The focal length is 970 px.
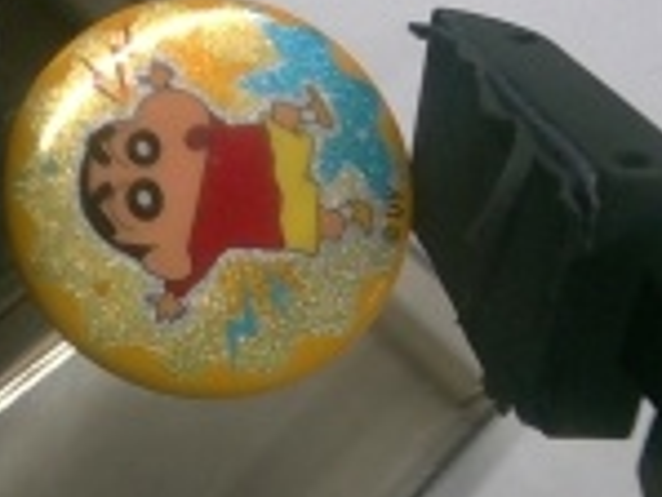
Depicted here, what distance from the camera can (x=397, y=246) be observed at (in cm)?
9.6

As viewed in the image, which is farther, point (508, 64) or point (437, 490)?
point (437, 490)

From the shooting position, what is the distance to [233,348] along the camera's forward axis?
3.54 inches

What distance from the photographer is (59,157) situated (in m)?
0.089

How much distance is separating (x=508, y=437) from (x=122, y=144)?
0.101 m

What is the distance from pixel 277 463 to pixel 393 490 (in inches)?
0.73

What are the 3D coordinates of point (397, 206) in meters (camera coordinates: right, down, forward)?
(0.006, -0.004, 0.097)

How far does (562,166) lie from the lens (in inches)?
3.29

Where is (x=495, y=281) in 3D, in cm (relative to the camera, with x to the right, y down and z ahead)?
(1.4, 0.3, 9.4)

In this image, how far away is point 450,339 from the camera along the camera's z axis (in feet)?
0.571

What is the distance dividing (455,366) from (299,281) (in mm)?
85

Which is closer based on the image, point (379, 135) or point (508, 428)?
point (379, 135)

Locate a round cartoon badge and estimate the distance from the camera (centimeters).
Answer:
(211, 193), 9.1 centimeters

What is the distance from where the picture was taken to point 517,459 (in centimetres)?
16.8

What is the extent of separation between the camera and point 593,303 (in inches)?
3.31

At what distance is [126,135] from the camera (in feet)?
0.298
